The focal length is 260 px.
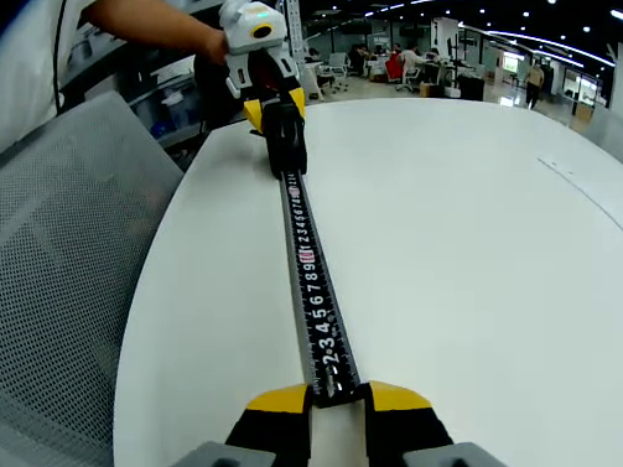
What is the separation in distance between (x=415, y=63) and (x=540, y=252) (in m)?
5.436

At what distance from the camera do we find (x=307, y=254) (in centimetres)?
18.7

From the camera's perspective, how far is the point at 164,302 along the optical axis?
18.7cm

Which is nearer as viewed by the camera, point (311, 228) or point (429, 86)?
point (311, 228)

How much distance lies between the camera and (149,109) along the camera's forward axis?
108.9 cm

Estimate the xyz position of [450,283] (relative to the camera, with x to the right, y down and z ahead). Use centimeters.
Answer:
(9.6, 3.3, 16.2)

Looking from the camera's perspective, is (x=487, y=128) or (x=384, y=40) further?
(x=384, y=40)

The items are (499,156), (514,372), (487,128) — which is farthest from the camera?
(487,128)

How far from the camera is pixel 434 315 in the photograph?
0.478 ft

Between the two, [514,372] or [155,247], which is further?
[155,247]

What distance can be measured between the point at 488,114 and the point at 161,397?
2.629 ft

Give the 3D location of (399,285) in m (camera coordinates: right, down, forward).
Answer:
(0.059, 0.035, 0.168)

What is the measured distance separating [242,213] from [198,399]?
0.184 m

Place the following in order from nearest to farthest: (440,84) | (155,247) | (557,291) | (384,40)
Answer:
(557,291)
(155,247)
(440,84)
(384,40)

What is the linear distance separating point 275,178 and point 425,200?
0.175 m

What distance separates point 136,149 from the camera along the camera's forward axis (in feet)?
0.991

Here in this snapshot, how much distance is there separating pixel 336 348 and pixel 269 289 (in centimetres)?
7.6

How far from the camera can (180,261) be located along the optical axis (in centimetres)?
22.3

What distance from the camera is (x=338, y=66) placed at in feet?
14.993

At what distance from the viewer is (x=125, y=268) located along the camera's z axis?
0.232 m

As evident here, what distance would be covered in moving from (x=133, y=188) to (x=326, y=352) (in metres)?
0.310

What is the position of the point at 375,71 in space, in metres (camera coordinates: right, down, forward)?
(1.291, -3.624, 4.871)

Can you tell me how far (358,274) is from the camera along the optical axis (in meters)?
0.182
